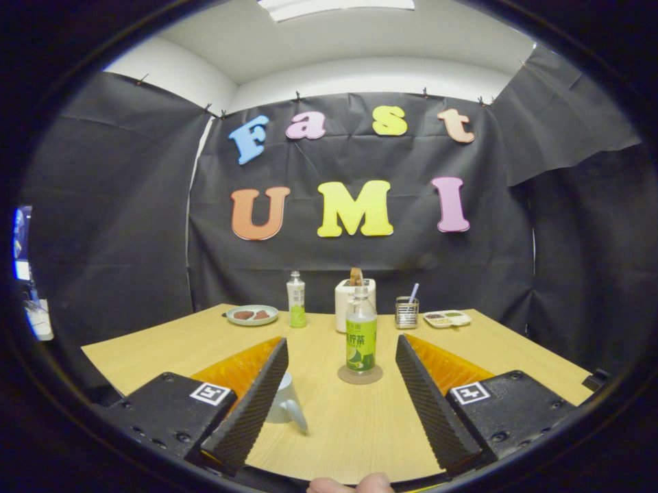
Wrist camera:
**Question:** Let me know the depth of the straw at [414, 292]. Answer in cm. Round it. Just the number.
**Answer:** 71

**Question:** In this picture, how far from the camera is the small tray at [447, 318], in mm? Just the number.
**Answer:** 626

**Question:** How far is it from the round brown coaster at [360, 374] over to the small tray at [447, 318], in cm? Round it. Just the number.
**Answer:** 42

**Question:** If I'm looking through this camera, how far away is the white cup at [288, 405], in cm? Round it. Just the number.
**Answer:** 19

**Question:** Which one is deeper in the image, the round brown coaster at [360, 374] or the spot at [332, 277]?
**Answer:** spot at [332, 277]

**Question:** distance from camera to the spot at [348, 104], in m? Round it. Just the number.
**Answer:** 1.02

